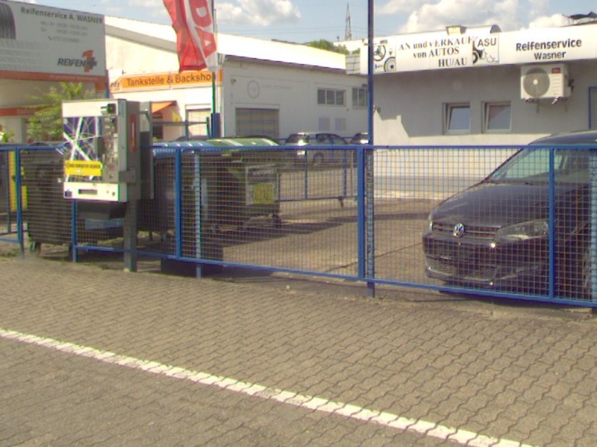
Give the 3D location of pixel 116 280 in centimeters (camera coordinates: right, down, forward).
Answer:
(-174, 52, 754)

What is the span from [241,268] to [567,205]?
3576mm

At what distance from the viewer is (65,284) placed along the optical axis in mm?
7515

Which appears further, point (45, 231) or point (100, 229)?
point (45, 231)

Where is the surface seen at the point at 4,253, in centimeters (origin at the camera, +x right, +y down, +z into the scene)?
(-377, 34, 1023)

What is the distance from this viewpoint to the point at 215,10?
43.1ft

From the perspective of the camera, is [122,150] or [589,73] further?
[589,73]

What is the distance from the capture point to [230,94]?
100 feet

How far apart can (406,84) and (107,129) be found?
9934 millimetres

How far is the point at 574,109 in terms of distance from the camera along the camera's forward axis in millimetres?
14124

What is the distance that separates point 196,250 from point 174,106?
82.7ft

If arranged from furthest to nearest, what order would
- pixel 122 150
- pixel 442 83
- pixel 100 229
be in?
pixel 442 83 > pixel 100 229 > pixel 122 150

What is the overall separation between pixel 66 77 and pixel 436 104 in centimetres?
824

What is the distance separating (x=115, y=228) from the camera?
8515 mm

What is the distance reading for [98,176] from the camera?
8.08m

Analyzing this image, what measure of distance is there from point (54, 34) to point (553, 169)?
795 centimetres

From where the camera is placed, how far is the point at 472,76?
15.5 metres

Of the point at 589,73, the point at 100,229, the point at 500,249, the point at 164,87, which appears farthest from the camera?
the point at 164,87

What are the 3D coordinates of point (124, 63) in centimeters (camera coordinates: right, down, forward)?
(-774, -698, 3389)

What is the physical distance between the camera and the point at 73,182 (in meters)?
8.32

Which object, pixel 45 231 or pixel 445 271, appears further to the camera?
pixel 45 231

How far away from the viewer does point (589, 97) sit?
13.9 m

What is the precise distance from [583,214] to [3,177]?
7.40 metres
